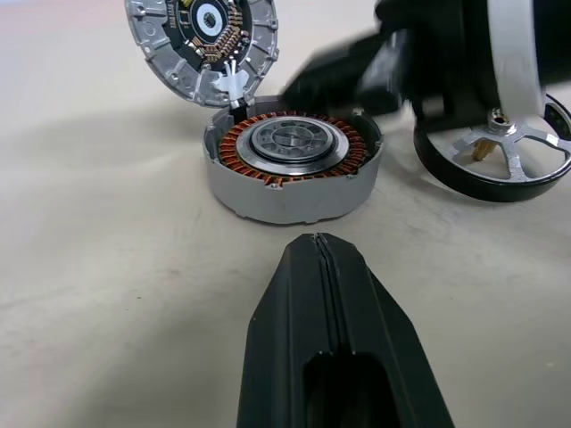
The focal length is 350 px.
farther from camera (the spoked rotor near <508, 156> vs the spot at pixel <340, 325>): the spoked rotor near <508, 156>
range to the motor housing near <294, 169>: 17cm
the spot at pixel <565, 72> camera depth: 11cm
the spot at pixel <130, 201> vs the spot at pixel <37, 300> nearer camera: the spot at pixel <37, 300>
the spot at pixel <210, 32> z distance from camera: 19cm
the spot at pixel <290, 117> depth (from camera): 20cm
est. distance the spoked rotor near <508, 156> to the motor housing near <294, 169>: 11cm
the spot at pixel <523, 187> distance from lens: 17cm
